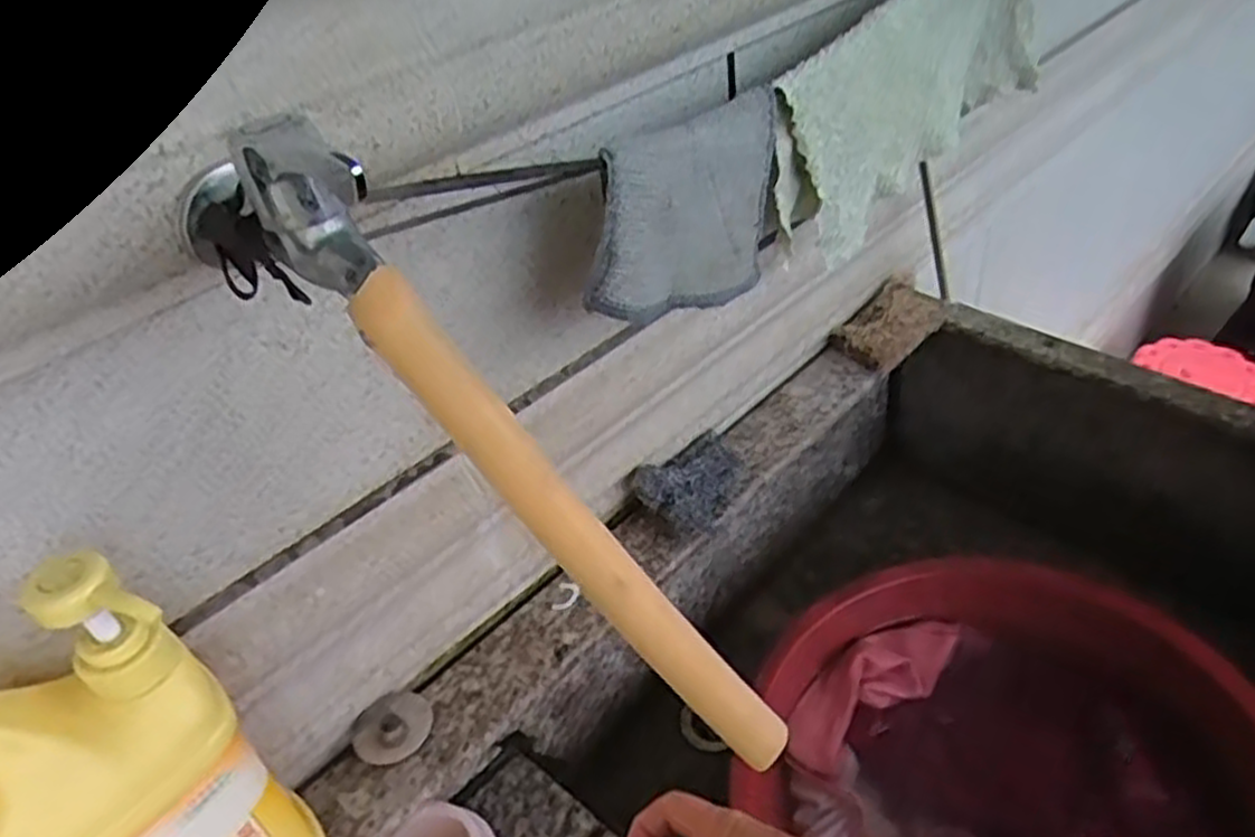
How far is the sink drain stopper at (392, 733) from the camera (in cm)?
52.5
